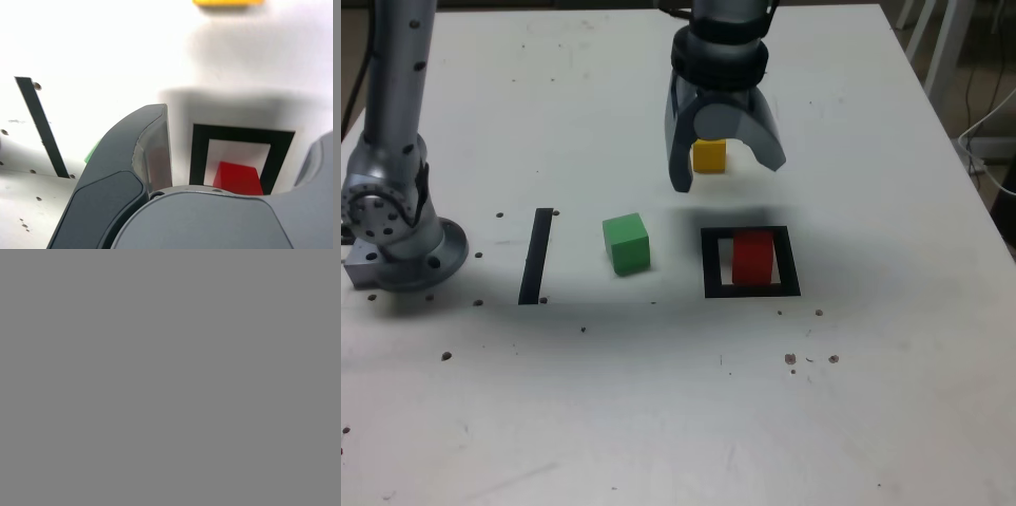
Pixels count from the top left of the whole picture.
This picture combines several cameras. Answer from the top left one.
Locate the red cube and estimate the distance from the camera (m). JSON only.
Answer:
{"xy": [238, 177], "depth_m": 0.209}

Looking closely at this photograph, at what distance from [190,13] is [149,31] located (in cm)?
3.5

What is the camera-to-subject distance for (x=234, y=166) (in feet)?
0.731

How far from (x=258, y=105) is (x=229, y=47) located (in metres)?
0.060

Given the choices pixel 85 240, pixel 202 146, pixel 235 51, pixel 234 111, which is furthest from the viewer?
pixel 202 146

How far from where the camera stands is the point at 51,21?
0.176 metres

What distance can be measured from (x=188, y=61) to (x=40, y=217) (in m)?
0.388

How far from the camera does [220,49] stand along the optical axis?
0.166 metres

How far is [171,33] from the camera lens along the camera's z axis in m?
0.166

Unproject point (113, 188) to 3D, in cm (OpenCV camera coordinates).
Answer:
(-1.8, 2.2, 6.9)

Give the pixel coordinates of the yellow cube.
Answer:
(227, 2)

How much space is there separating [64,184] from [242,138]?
10.22 inches

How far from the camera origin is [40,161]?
0.283 meters

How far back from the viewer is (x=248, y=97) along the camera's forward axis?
0.184m

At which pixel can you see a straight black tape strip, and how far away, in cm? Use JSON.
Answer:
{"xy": [42, 127], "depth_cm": 24.7}

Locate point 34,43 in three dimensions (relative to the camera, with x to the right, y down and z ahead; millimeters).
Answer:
(-124, -77, 191)

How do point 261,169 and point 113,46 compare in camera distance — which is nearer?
point 113,46

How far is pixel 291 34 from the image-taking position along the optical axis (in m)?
0.152

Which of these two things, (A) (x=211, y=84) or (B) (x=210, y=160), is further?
(B) (x=210, y=160)

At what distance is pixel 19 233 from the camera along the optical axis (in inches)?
16.47
